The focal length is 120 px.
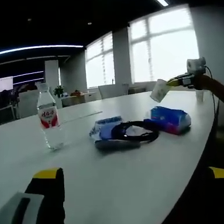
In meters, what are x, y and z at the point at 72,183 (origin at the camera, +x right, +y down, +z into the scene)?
(-0.074, 0.120, 0.178)

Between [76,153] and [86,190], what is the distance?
0.129m

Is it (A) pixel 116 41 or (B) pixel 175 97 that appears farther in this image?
(A) pixel 116 41

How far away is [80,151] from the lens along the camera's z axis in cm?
29.3

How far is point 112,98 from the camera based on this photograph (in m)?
1.387

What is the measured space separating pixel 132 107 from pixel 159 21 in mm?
2677

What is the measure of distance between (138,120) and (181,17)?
2.708 meters

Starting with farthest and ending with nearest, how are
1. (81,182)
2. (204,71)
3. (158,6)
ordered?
(158,6) > (204,71) > (81,182)

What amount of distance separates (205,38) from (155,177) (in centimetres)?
255.6

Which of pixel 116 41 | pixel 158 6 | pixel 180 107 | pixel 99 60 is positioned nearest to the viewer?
pixel 180 107

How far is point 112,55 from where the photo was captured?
3.553 metres

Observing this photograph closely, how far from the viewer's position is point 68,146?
326 millimetres

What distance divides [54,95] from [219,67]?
452.0 cm

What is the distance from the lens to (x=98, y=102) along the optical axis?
1155mm

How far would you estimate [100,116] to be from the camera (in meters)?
0.615

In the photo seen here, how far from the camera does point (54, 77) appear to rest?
18.589 feet

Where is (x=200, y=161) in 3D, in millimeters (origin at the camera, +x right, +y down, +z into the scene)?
(160, 97, 175)

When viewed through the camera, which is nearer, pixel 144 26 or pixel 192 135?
pixel 192 135

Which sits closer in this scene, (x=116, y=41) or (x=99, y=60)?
(x=116, y=41)

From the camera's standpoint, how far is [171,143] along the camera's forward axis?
0.868ft

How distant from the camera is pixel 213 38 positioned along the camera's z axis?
4.492 feet

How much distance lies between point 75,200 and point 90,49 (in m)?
5.052

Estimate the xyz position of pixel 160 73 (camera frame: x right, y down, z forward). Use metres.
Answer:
(1.060, -0.865, 2.491)
